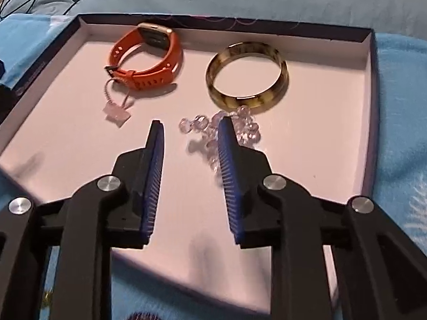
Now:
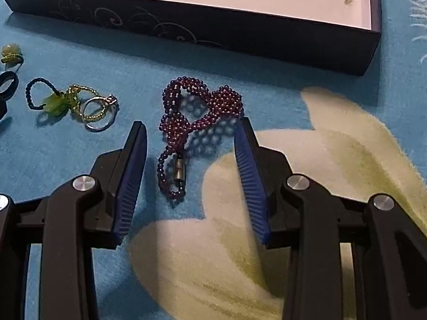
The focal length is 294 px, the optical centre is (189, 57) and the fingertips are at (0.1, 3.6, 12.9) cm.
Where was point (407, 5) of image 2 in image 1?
[405, 210]
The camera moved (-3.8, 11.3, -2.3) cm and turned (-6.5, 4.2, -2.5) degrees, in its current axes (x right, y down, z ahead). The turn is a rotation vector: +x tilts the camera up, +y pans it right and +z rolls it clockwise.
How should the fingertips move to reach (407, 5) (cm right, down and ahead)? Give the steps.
Match in image 1: (405, 210)
Lens distortion: too large to triangulate
Depth by eye ≈ 15.5 cm
Right of the camera ≈ 14.6 cm
Down from the camera ≈ -3.5 cm
Offset = (right, down, depth) - fingertips = (14.6, -3.5, 15.5) - (0.1, 3.6, 12.9) = (14.5, -7.1, 2.6) cm
Would the fingertips close on that exact spot? no
